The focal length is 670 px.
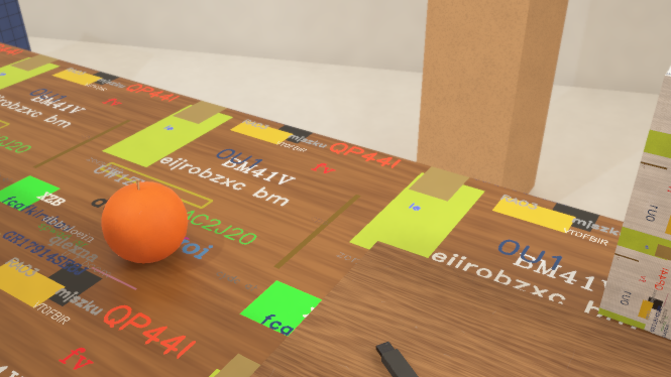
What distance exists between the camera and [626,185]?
91.70 inches

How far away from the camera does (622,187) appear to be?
91.26 inches

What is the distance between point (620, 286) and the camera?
56.2cm

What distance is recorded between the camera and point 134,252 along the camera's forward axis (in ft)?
2.011

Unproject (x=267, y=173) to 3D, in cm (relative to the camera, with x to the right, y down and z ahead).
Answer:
(-8.1, -1.7, 79.5)

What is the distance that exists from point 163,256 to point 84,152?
0.283 meters

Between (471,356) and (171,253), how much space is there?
29.4 cm

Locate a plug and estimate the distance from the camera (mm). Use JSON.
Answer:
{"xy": [399, 368], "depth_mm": 517}

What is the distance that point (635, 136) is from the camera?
2642 mm

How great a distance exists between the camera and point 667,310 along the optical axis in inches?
21.57

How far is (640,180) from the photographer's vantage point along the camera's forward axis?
0.512 meters

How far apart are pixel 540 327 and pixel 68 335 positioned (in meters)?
0.403

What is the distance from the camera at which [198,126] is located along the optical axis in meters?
0.904

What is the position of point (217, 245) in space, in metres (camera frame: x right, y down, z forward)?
(-0.120, 0.058, 0.673)
